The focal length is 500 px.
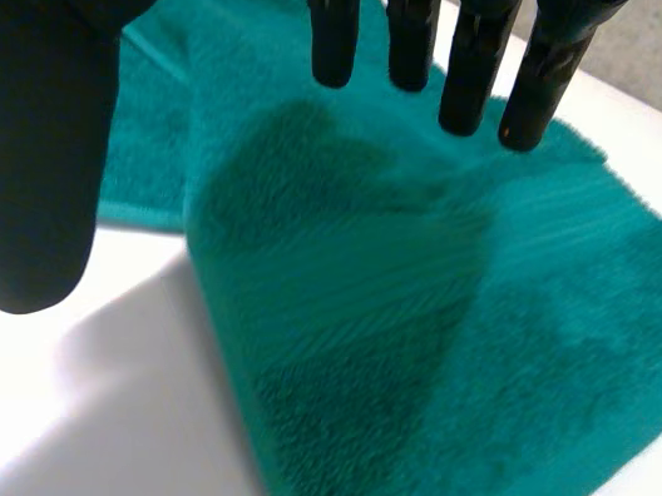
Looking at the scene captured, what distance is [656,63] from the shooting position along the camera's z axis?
1.973 ft

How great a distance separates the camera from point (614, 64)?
0.62 m

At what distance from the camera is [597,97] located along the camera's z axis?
1.867 feet

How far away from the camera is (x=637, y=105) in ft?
1.94
